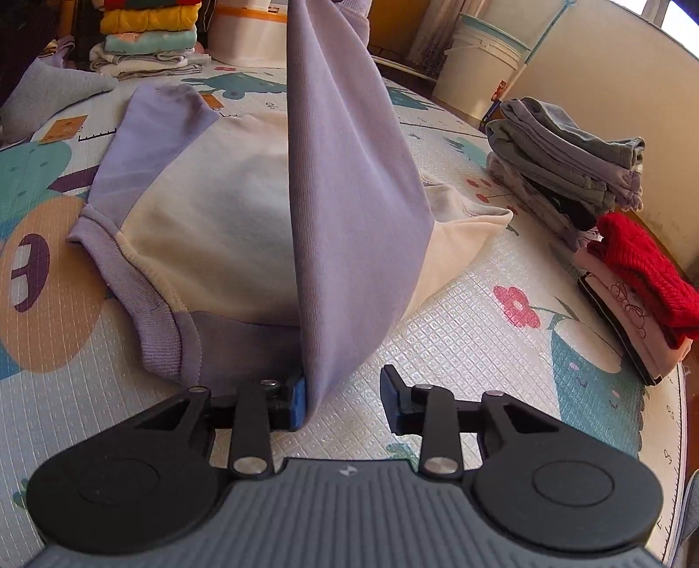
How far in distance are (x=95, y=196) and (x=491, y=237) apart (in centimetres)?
42.0

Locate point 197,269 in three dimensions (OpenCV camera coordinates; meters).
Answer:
(-0.093, -0.016, 0.190)

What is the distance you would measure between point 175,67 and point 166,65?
0.075 ft

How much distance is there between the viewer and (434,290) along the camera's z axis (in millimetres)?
247

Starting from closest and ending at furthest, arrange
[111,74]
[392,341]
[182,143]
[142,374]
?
[142,374] → [392,341] → [182,143] → [111,74]

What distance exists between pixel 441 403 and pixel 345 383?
9.9cm

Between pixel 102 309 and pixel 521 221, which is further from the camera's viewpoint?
pixel 521 221

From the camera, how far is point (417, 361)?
0.676ft

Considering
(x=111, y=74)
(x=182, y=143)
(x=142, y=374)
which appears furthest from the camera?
(x=111, y=74)

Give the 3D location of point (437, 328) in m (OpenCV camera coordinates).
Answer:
(0.068, 0.025, 0.232)

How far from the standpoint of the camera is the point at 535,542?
0.033 m

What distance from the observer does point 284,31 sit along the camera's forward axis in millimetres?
635

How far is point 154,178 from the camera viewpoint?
0.775ft

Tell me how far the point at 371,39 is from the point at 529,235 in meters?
1.652

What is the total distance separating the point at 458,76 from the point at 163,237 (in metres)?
1.452

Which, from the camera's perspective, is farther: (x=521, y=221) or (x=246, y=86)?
(x=246, y=86)

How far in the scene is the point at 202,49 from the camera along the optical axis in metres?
0.651

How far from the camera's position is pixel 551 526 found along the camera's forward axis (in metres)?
0.035

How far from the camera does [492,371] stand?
22.0 cm

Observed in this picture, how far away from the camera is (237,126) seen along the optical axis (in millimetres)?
327

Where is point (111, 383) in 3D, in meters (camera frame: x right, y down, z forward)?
(-0.121, 0.046, 0.131)

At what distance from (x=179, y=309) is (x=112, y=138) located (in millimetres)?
291

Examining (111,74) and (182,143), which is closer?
(182,143)
